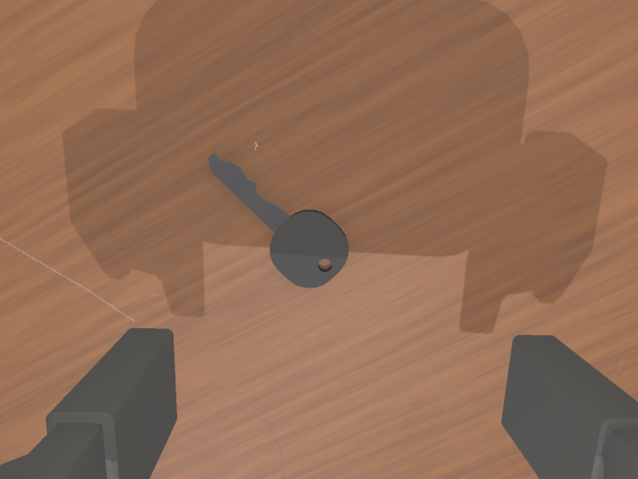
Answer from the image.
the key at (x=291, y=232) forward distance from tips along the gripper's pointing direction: 3 centimetres
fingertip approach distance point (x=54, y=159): 4 centimetres
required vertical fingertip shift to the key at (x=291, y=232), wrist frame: up 3 centimetres
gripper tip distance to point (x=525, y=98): 9 centimetres
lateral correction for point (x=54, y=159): left 8 centimetres
